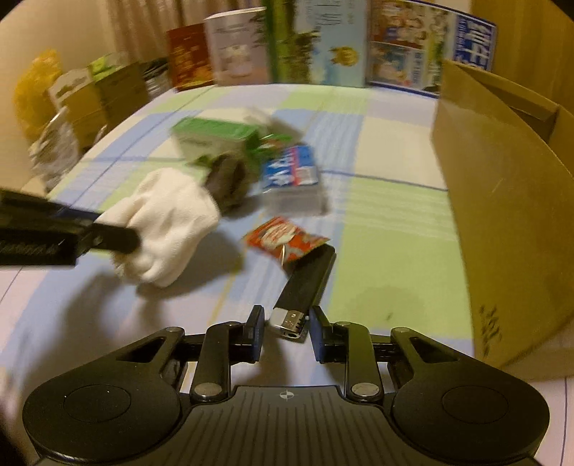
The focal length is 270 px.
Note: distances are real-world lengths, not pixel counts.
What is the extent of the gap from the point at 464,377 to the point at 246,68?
2.050 feet

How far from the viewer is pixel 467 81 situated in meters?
0.169

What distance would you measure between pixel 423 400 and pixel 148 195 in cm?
19.8

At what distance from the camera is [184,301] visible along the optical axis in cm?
18.8

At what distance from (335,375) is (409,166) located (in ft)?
0.822

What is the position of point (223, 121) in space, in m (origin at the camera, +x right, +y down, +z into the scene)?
(-0.069, -0.138, 0.266)

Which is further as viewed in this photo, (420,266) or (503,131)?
(420,266)

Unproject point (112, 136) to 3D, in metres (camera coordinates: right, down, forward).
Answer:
(-0.352, -0.226, 0.429)

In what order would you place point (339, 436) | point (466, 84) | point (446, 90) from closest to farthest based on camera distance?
1. point (339, 436)
2. point (466, 84)
3. point (446, 90)

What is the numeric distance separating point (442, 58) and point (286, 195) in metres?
0.497

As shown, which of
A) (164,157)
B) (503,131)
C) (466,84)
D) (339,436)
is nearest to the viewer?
(339,436)

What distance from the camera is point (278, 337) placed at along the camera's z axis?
0.519ft

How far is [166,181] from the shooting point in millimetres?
182

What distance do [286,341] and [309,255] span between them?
0.067 meters

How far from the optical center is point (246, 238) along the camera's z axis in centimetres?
22.1

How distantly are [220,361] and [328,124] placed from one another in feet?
1.207

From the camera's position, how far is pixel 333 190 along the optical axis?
0.862 feet

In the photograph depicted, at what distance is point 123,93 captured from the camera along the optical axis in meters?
0.934

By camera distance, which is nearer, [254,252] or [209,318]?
[209,318]

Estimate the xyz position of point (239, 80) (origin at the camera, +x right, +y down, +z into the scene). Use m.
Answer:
(-0.106, -0.377, 0.514)

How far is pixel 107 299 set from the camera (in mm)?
190

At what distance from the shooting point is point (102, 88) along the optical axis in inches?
31.08

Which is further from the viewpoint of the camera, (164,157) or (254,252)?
(164,157)
